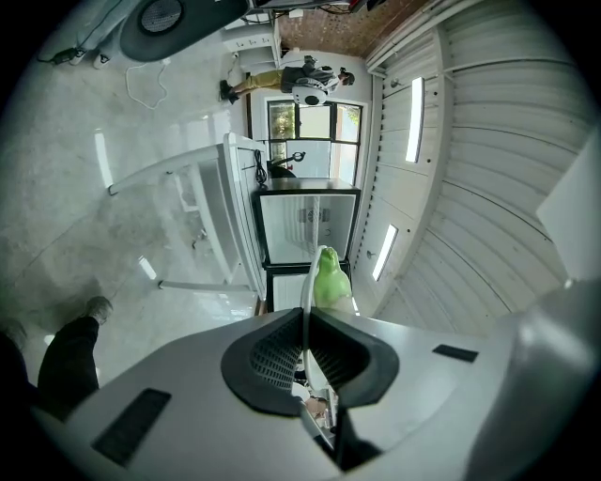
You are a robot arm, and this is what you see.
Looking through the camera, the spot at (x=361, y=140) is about 2917 millimetres away.
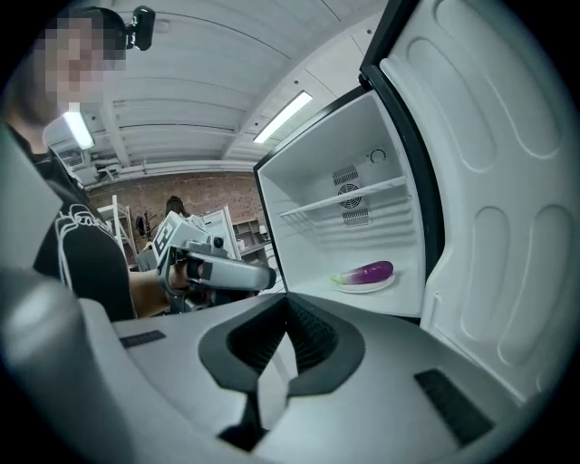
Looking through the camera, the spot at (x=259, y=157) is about 3297 millimetres away.
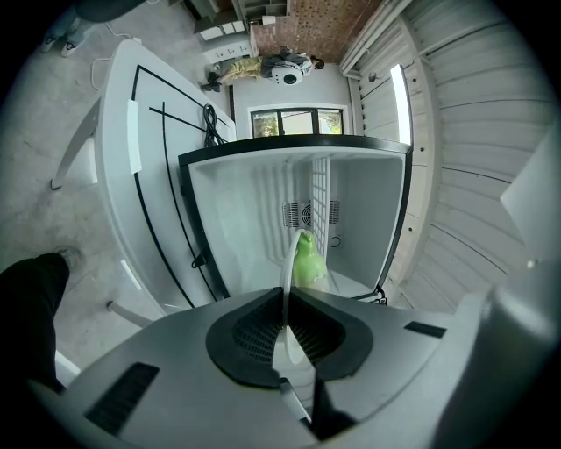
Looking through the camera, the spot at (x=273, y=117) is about 2549 millimetres away.
